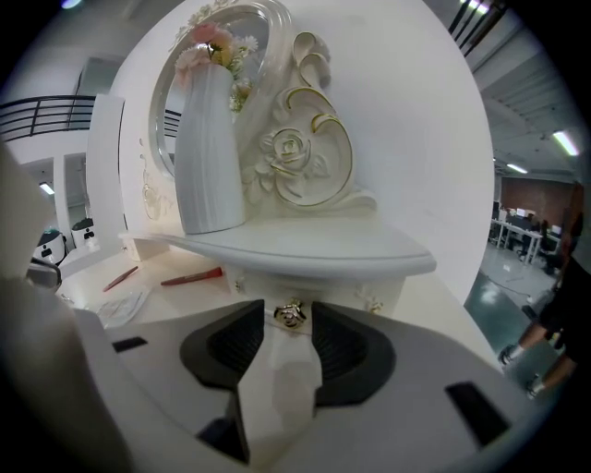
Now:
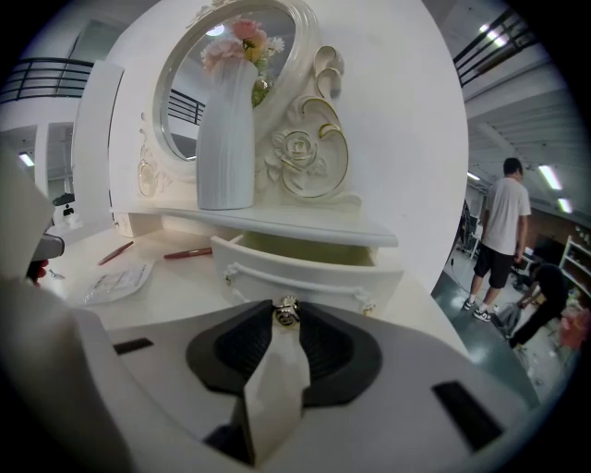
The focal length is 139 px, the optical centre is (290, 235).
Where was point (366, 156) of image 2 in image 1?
[373, 145]
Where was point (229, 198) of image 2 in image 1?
[210, 220]
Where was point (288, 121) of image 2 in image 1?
[275, 121]
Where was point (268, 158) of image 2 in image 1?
[258, 166]
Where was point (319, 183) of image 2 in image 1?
[319, 186]
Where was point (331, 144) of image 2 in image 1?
[329, 137]
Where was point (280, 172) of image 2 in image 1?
[273, 180]
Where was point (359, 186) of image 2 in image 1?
[371, 183]
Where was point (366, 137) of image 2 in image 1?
[369, 122]
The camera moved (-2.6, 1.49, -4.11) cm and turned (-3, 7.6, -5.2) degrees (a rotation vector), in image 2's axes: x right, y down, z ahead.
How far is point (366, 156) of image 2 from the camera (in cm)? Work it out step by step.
Same point in image 1: (373, 145)
Lens distortion: too large to triangulate
Depth by eye ≈ 20.5 cm
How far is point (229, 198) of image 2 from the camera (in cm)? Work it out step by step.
Same point in image 1: (210, 220)
Lens distortion: too large to triangulate
Depth by eye ≈ 17.7 cm
